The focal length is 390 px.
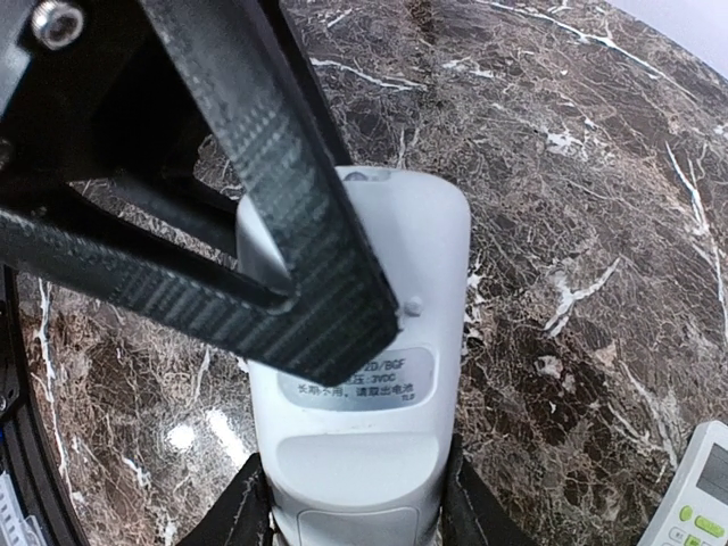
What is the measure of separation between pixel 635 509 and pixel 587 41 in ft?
1.24

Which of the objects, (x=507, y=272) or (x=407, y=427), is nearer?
(x=407, y=427)

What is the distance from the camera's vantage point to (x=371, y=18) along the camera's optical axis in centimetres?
34.0

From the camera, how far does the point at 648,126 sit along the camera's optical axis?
9.10 inches

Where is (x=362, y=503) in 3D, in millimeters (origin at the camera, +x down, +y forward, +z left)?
(49, 74, -2)

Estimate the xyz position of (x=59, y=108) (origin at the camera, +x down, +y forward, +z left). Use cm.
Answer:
(-2.4, 4.2, 4.3)

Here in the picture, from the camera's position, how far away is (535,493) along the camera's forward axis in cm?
16.6

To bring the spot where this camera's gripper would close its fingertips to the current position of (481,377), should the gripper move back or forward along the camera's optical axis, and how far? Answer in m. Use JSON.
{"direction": "forward", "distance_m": 0.103}

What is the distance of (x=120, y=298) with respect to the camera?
4.9cm

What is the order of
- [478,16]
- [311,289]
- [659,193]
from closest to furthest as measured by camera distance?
[311,289]
[659,193]
[478,16]

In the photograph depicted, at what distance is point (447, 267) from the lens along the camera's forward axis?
0.224 ft

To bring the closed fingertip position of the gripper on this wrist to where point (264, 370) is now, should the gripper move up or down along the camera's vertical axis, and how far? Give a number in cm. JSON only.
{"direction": "up", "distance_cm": 3.4}

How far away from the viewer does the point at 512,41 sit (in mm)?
290

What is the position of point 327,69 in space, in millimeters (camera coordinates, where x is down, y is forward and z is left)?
(-183, 317, 24)

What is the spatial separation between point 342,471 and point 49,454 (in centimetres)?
31.2

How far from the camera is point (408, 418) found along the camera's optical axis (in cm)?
7.1

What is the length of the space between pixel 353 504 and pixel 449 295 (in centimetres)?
4.9

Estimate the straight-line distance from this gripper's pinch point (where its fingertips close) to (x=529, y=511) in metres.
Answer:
0.14

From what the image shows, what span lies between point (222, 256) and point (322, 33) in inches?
10.03

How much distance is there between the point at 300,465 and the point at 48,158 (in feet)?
0.24

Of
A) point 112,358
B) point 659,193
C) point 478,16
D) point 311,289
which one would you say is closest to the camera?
point 311,289

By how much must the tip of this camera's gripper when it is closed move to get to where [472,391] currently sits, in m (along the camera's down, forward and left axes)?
(0.011, 0.101, -0.063)

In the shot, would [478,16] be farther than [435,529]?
Yes

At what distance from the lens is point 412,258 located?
0.216ft

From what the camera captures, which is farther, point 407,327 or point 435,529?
point 435,529

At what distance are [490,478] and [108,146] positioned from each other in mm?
209

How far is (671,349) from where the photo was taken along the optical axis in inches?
6.86
